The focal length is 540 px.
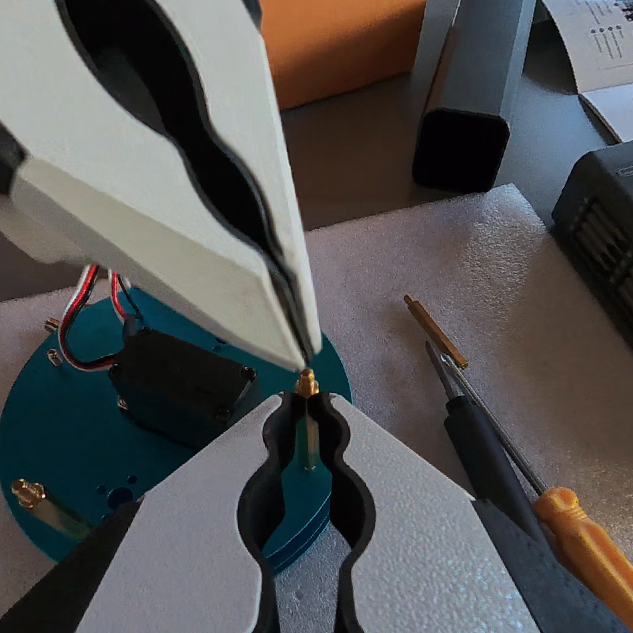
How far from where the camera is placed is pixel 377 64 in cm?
37.4

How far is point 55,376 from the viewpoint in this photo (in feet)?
0.63

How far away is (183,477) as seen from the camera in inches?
3.80

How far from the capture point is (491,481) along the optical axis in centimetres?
19.1

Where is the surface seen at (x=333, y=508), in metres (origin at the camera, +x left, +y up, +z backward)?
(-0.003, -0.040, -0.103)

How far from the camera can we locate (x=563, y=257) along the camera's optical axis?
280mm

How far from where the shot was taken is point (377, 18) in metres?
0.35

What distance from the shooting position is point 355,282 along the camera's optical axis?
27.5 cm

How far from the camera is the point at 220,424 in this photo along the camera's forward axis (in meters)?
0.15

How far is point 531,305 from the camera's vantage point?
26.3 cm

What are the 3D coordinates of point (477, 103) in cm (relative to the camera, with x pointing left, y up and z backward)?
(-7.7, 9.4, -29.1)

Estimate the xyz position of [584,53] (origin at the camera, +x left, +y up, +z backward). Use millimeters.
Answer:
(-166, 152, -385)
